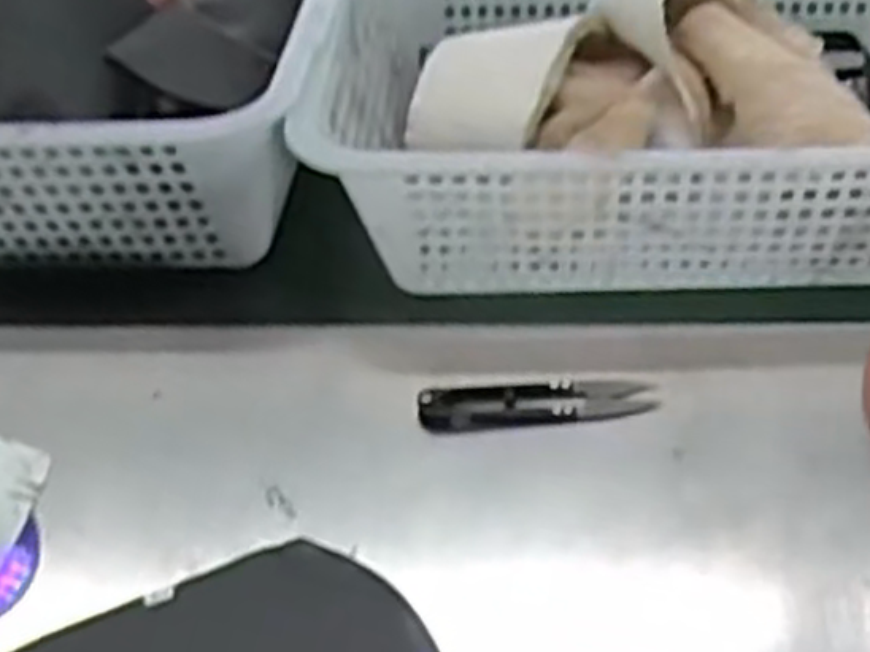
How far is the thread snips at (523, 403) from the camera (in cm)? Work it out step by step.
Edges: (416, 412), (656, 398)
Actual span ≈ 10.6 cm
Span in pixels = √((656 − 416)² + (412 − 398)²) = 240 px
Focal length ≈ 1130 px
Distance = focal length × actual span ÷ span in pixels = 1130 × 10.6 ÷ 240 = 49.9 cm
